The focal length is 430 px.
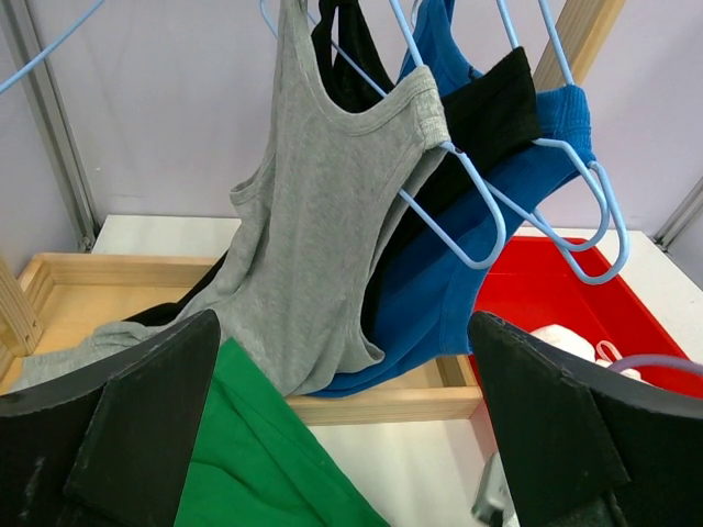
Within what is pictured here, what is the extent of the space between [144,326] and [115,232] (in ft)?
0.85

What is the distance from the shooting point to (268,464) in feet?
1.44

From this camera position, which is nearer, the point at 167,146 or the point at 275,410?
the point at 275,410

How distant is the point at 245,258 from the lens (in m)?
0.49

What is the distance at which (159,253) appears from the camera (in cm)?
68.4

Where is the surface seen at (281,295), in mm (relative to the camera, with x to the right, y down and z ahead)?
(-71, 28, 428)

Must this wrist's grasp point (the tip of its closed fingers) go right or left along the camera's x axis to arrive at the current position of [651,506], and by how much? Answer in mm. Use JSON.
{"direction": "right", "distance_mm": 47}

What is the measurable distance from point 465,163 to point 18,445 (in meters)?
0.19

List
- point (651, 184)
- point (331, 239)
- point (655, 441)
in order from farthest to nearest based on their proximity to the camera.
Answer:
point (651, 184)
point (331, 239)
point (655, 441)

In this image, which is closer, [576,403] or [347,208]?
[576,403]

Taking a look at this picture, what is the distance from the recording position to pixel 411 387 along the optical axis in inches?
22.06

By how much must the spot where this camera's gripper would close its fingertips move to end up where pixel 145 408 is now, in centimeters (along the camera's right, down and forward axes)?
(-4.4, 1.2, -5.5)

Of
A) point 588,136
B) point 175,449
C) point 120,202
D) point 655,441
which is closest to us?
point 655,441

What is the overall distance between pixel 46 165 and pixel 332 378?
52.6 centimetres

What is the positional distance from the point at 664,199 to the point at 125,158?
3.465 ft

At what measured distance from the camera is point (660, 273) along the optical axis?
0.85 meters

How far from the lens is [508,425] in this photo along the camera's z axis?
0.12 m

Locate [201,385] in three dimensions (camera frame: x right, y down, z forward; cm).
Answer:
(-4.6, 3.6, 13.0)

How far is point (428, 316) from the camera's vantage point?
35.2 cm

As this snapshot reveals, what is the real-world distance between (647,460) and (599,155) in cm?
88.9

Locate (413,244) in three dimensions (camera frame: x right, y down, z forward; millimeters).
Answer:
(48, -18, 340)

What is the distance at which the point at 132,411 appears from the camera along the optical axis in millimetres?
89

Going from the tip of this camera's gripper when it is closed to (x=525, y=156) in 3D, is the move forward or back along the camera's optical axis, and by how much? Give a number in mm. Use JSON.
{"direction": "forward", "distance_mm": 95}

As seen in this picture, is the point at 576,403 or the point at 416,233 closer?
the point at 576,403

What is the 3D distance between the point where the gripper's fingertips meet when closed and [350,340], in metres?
0.23

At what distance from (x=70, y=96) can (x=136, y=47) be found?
123mm

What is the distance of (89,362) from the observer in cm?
48.1
